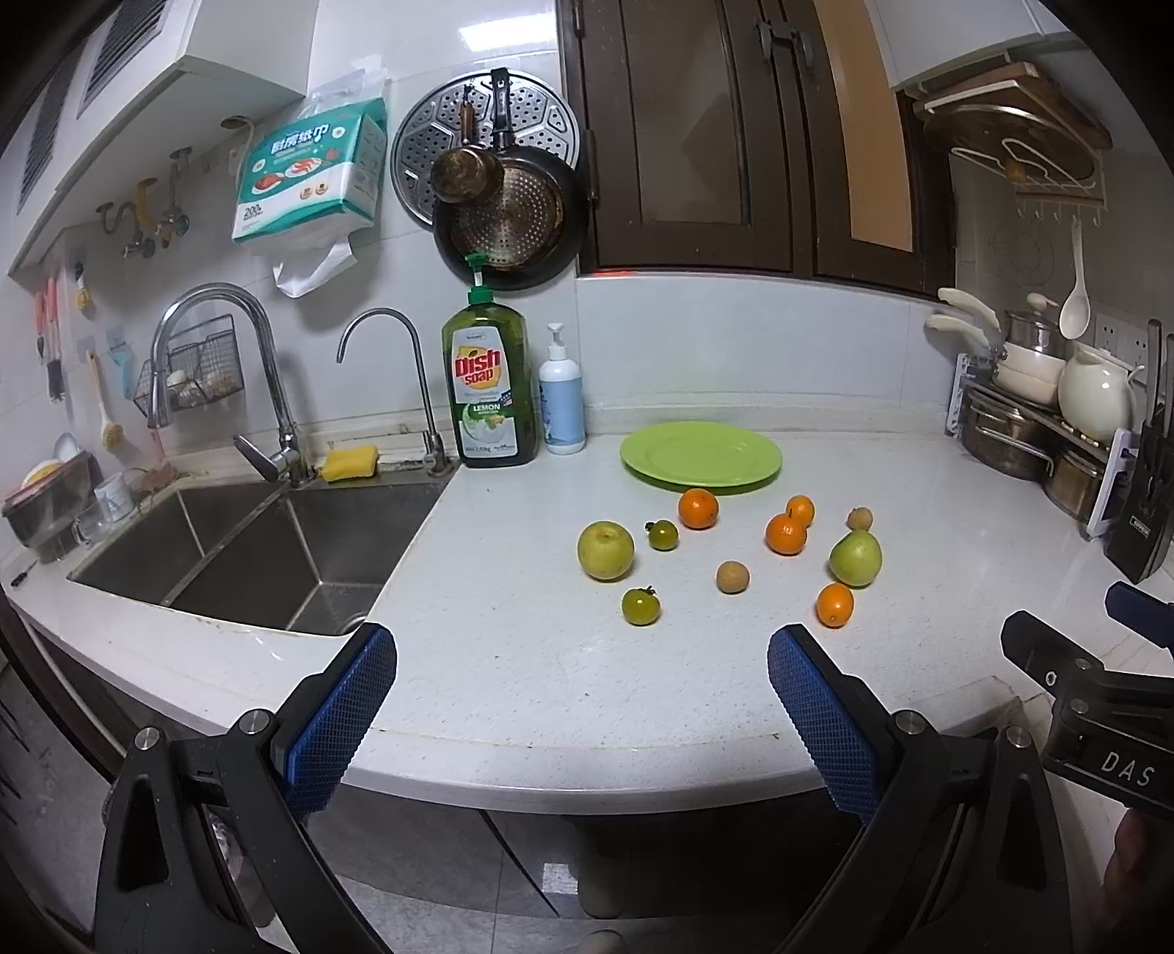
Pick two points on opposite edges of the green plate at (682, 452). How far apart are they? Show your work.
Real size ≈ 21.9 cm
Opposite edges: (620, 449), (781, 459)
Size in the image = √((781 - 620)² + (459 - 449)²) = 161 px
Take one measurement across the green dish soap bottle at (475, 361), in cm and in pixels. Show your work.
Real size ≈ 11.0 cm
Opposite edges: (445, 365), (527, 355)
Size in the image = √((527 - 445)² + (365 - 355)²) = 83 px
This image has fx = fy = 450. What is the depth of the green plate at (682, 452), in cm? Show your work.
Distance from the camera = focal length · real size / size in the image = 450 · 21.9 / 161 = 61.2 cm
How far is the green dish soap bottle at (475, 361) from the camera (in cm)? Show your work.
Distance from the camera = focal length · real size / size in the image = 450 · 11.0 / 83 = 59.6 cm
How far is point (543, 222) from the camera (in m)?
0.54
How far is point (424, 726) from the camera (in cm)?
26.0
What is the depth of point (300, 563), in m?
0.69
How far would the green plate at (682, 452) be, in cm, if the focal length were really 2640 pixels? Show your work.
Distance from the camera = focal length · real size / size in the image = 2640 · 21.9 / 161 = 359.1 cm
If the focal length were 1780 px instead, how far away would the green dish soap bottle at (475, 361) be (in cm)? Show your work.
Distance from the camera = focal length · real size / size in the image = 1780 · 11.0 / 83 = 235.9 cm
